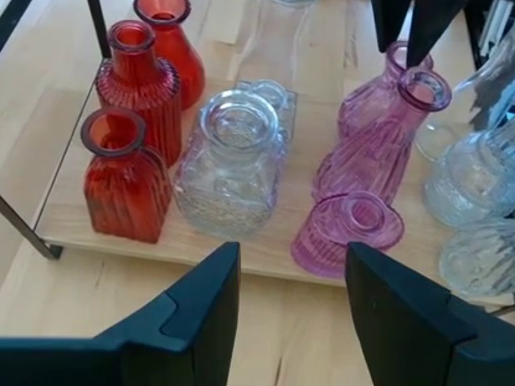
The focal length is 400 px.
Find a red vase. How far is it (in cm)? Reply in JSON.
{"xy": [160, 4], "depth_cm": 30.7}
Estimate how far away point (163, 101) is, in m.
0.28
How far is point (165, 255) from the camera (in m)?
0.32
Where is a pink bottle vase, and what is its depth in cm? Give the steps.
Position in the image: (365, 104)
Opposite edges: (340, 134), (405, 59)
Size in the image = √((405 - 340)² + (134 - 59)²) = 99 px
Physical size ≈ 7.5 cm
Distance = focal length × physical size / size in the image = 400 × 7.5 / 99 = 30.3 cm
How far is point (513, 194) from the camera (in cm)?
31.2
